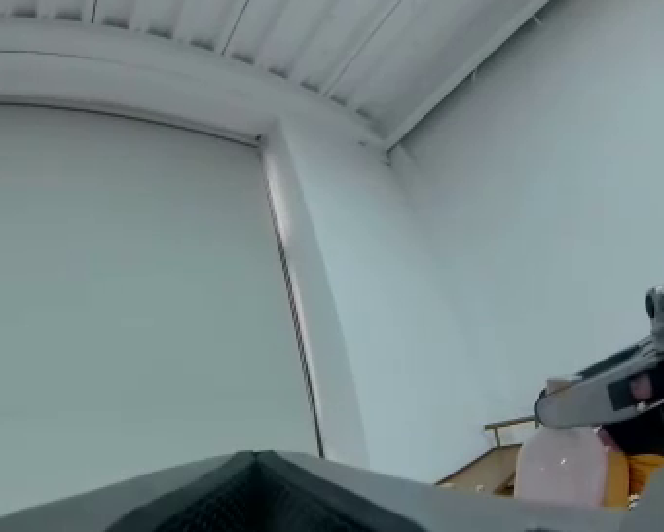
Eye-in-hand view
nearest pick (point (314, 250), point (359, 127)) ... Point (314, 250)
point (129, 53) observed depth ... 107 cm
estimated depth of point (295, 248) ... 139 cm
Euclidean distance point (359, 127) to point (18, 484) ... 254 cm
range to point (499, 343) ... 164 cm
